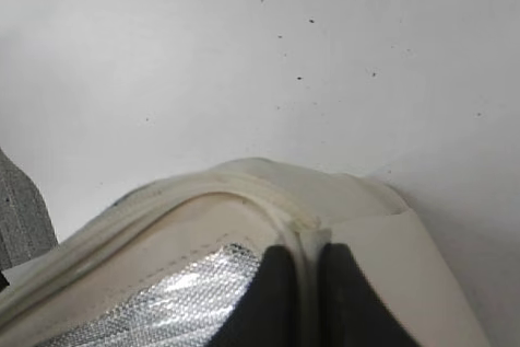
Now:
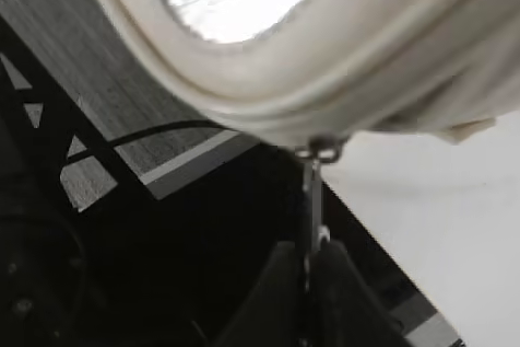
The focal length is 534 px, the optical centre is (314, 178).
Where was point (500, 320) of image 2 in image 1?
out of view
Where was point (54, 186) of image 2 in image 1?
out of view
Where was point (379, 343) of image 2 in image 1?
on the gripper
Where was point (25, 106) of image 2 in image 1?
out of view
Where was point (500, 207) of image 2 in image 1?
out of view
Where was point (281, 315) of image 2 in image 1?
on the gripper
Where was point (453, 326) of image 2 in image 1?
out of view
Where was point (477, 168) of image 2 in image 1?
out of view
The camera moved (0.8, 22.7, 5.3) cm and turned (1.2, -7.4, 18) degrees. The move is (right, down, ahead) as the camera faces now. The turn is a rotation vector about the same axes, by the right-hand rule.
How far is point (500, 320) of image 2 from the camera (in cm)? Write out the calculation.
Same point in image 1: out of view, so can't triangulate
Depth ≈ 21.6 cm
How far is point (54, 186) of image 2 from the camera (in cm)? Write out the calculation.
Same point in image 1: out of view, so can't triangulate
Depth ≈ 41.7 cm
